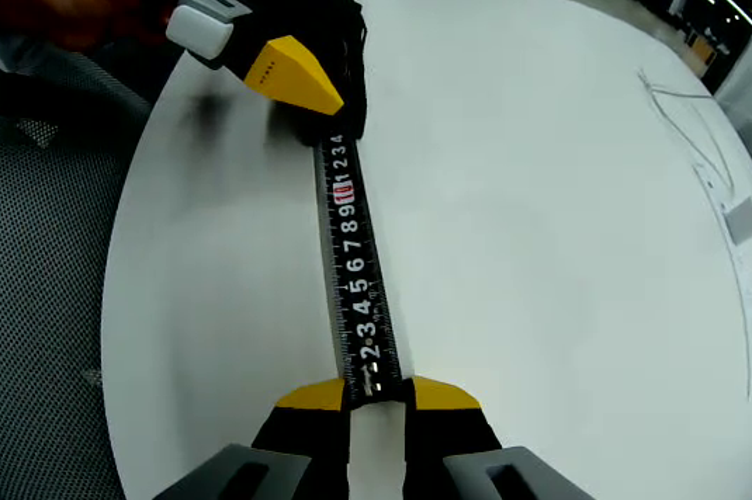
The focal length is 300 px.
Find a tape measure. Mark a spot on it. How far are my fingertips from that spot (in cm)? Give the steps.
Where the fingertips would meet: pixel (388, 366), depth ≈ 12.5 cm
Tape measure: pixel (361, 316), depth ≈ 11.4 cm
Forward = object depth - fingertip depth = 11.4 - 12.5 = -1.1 cm
Right of the fingertips ≈ -1.1 cm
Down from the fingertips ≈ -2.8 cm
Total distance = √(forward² + right² + down²) = √((-1.1)² + (-1.1)² + (-2.8)²) = 3.2 cm
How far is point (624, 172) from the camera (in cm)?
16.5
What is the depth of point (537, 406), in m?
0.11
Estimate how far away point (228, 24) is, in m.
0.10
